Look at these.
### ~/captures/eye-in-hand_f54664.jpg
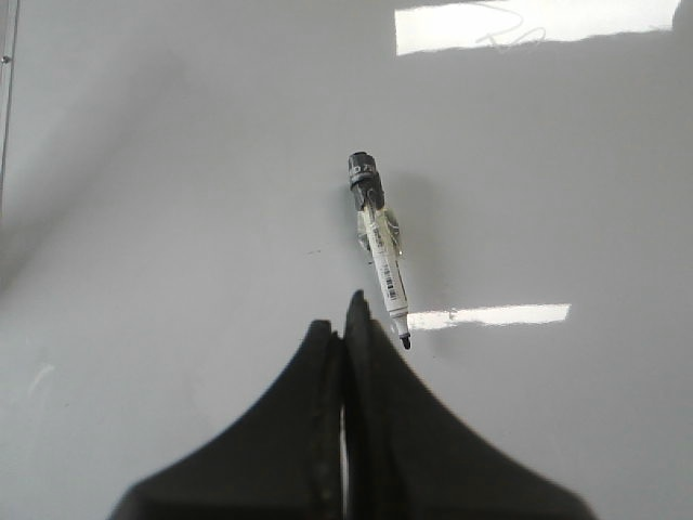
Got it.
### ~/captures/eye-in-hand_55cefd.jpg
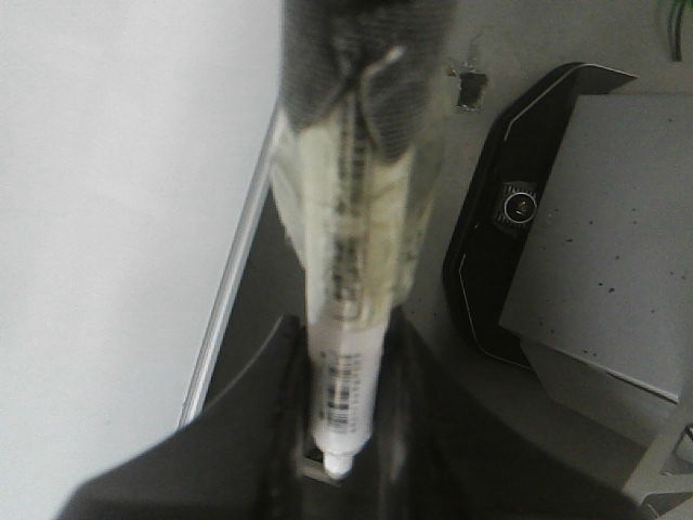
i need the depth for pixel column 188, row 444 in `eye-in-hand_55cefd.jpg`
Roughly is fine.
7cm
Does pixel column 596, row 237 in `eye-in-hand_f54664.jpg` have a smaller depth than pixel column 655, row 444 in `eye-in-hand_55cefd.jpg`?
Yes
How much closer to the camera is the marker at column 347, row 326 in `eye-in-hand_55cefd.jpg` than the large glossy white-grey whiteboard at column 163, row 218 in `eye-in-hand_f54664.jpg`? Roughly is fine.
30cm
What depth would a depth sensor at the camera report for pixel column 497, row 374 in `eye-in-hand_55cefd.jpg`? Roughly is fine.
101cm
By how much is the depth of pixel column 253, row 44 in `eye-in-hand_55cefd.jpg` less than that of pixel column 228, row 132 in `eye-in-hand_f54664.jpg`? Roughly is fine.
6cm
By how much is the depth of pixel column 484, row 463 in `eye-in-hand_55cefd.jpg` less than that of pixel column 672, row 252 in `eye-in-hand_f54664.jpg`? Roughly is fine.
30cm
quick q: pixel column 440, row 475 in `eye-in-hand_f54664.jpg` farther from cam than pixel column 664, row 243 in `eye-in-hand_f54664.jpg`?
No
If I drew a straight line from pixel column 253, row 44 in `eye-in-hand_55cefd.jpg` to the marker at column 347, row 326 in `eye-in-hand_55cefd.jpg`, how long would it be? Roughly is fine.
29cm
